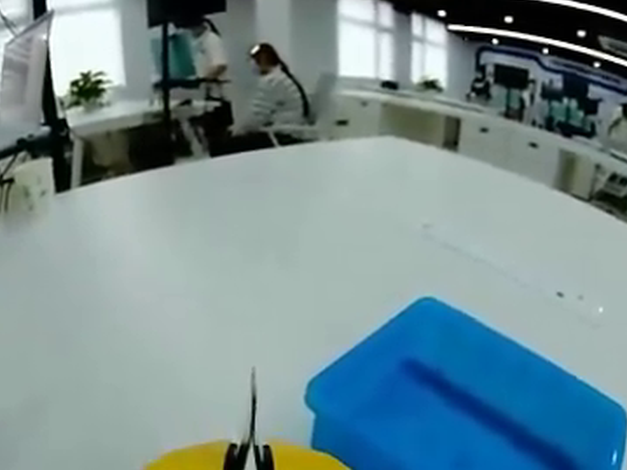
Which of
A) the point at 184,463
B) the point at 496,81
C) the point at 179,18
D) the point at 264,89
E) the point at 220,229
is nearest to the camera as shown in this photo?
the point at 184,463

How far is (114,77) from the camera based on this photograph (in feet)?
12.36

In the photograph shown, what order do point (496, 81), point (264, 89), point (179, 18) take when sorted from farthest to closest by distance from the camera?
1. point (496, 81)
2. point (264, 89)
3. point (179, 18)

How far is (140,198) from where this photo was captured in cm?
52.9

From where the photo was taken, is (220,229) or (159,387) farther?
(220,229)

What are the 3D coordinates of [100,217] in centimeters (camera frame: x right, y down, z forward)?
(-29.7, -2.9, 45.7)

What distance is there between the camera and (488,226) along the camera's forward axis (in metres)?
0.51

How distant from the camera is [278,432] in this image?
192 millimetres

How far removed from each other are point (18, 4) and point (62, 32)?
70.5 cm

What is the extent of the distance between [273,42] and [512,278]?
14.400ft

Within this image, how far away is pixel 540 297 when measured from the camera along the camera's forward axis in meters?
0.34

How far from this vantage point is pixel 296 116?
7.613 ft

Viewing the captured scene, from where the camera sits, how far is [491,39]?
522.5 centimetres

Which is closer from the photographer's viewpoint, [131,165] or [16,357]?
[16,357]

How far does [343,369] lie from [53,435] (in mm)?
179

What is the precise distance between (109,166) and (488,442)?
10.014 ft

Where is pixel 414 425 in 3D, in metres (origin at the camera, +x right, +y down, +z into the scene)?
(0.067, 0.114, 0.200)

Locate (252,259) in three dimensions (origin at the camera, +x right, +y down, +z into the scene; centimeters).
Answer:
(-6.2, 2.5, 37.3)

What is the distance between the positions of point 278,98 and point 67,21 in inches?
125.86

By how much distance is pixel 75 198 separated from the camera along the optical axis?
0.53 meters

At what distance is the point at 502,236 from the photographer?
1.563 feet

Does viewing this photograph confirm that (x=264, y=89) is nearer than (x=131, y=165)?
Yes

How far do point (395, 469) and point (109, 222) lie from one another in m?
0.45
